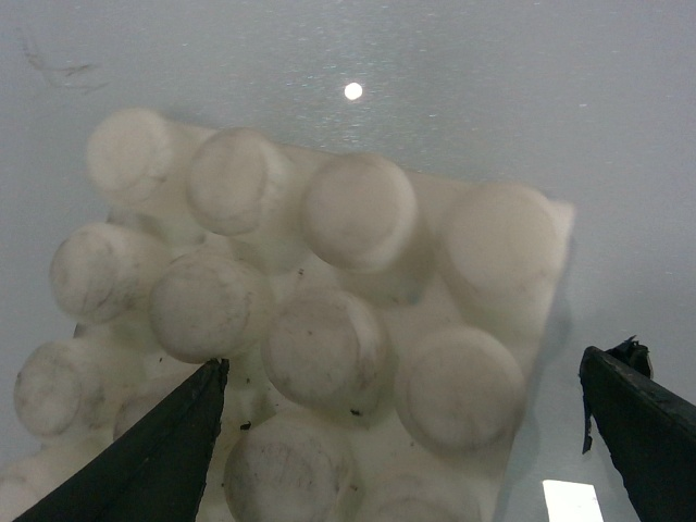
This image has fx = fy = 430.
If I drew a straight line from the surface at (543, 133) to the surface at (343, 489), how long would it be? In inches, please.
It's about 4.1 in.
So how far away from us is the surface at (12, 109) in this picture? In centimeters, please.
The surface at (12, 109) sits about 16.3 cm away.
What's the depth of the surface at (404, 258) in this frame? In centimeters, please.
Close to 10.6 cm.
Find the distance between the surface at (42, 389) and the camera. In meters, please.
Close to 0.112 m.
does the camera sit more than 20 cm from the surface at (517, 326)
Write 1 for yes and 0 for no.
0
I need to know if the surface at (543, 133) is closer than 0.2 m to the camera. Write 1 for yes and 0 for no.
1
